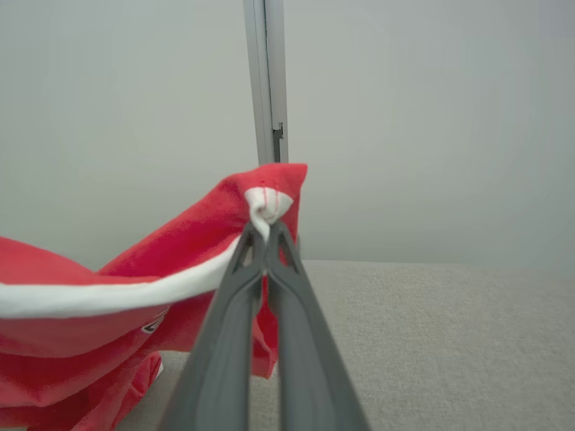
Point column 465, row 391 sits 10.0 in from the camera.
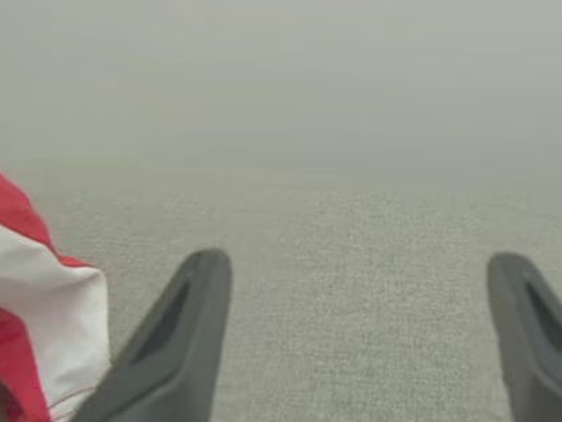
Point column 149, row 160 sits 31.9 in from the camera.
